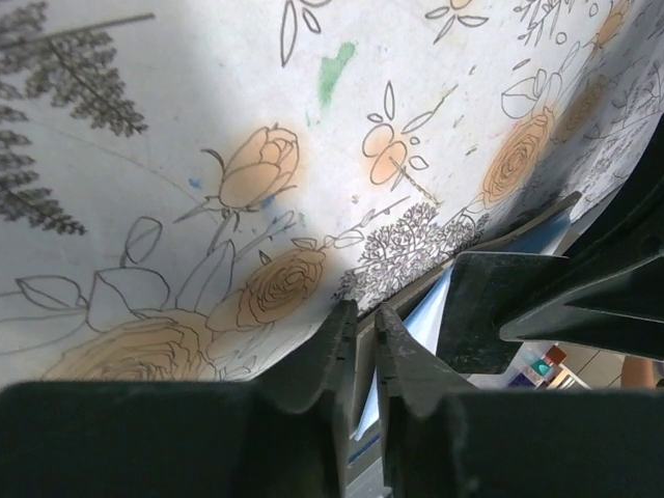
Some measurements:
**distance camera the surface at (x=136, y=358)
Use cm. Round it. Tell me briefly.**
The depth of the surface at (x=136, y=358) is 10 cm.

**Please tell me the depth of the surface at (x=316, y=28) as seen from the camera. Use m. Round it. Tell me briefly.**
The surface at (x=316, y=28) has a depth from the camera of 0.08 m.

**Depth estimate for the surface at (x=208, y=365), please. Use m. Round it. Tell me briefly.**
The surface at (x=208, y=365) has a depth from the camera of 0.12 m.

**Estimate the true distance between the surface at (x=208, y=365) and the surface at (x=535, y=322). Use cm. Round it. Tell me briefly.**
Measured in 3D, the distance from the surface at (x=208, y=365) to the surface at (x=535, y=322) is 16 cm.

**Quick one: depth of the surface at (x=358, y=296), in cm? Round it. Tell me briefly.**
Along the camera's viewing axis, the surface at (x=358, y=296) is 15 cm out.

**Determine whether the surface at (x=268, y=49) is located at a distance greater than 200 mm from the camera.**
no

